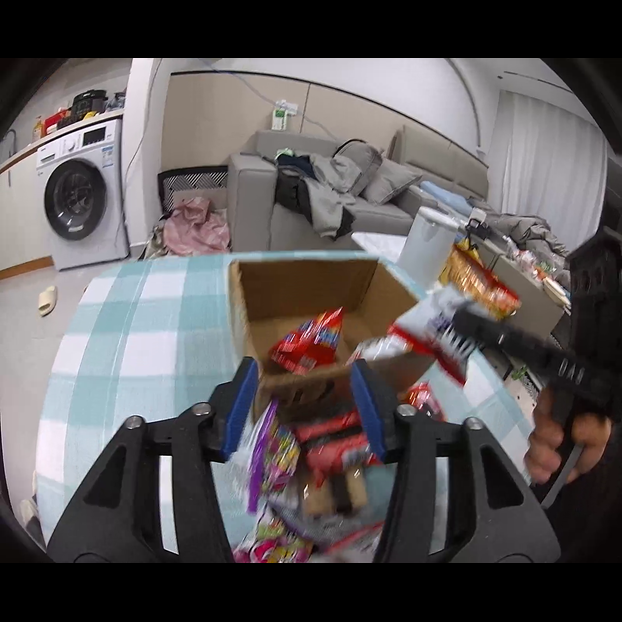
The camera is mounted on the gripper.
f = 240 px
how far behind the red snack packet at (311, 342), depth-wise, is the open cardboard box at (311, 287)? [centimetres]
approximately 7.6 cm
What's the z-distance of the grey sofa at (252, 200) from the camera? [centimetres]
approximately 129.2 cm
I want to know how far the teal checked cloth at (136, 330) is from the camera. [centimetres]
approximately 34.7 cm
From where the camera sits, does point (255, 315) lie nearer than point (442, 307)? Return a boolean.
false
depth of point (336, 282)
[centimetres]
approximately 39.3 cm
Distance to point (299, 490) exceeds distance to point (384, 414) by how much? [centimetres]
approximately 12.7 cm
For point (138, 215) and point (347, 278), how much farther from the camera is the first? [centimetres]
approximately 98.0 cm
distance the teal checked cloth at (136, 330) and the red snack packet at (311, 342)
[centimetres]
approximately 30.9 cm
